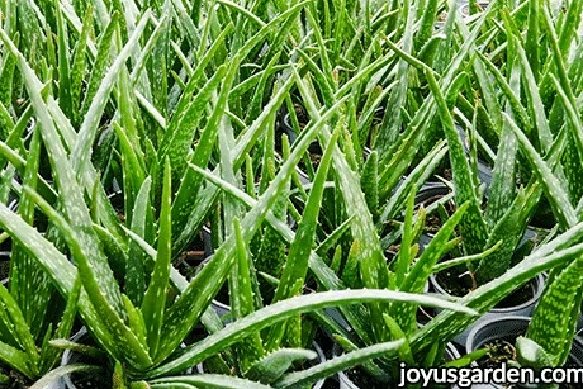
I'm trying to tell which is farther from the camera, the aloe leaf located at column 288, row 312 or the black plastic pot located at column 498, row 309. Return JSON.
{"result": "black plastic pot"}
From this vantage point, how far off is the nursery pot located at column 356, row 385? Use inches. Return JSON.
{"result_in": 39.3}
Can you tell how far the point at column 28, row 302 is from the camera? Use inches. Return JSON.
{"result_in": 38.3}
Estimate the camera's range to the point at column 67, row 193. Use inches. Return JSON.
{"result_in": 36.7}
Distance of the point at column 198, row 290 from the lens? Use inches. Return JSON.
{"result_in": 36.7}
